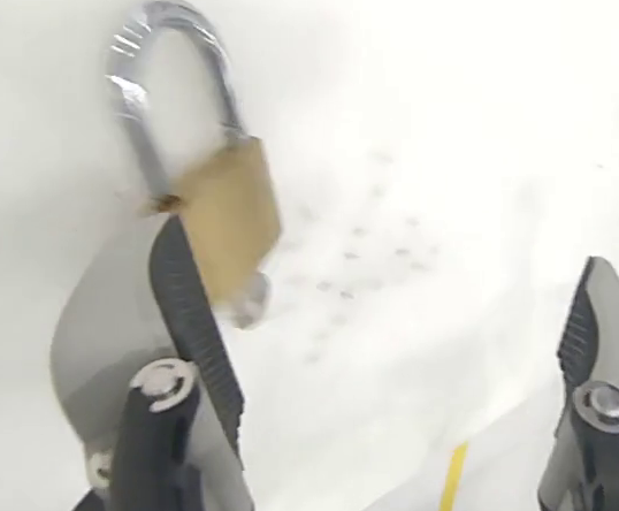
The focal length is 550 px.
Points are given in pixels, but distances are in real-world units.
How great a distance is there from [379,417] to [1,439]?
0.595 feet

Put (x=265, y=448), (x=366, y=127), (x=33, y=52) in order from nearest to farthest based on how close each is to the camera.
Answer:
(x=33, y=52)
(x=366, y=127)
(x=265, y=448)

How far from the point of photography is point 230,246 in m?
0.169

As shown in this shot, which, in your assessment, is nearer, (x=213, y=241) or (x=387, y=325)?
(x=213, y=241)

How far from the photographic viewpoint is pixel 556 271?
376mm

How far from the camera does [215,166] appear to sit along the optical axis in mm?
164

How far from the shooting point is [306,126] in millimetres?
185

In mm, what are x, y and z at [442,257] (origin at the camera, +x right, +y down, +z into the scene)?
(66, 1, 268)

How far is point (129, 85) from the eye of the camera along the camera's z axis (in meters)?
0.146

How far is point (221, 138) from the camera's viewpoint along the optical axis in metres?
0.167

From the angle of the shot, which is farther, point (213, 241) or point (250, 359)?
point (250, 359)

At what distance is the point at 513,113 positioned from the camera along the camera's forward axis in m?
0.259

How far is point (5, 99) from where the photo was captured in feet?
0.433

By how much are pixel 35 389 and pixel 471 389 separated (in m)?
0.277

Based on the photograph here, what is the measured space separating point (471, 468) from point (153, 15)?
7.911 feet

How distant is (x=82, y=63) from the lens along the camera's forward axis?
0.138 m

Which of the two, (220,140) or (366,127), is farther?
(366,127)

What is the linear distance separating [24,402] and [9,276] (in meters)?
0.039

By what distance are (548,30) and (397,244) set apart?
129 millimetres

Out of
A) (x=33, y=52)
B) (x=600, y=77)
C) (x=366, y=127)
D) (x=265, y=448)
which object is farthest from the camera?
(x=600, y=77)

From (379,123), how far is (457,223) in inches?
3.27

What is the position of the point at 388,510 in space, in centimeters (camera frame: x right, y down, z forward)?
(27.1, 89.4, 187.9)

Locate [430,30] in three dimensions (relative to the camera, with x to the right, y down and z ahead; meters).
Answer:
(0.045, -0.084, 0.202)
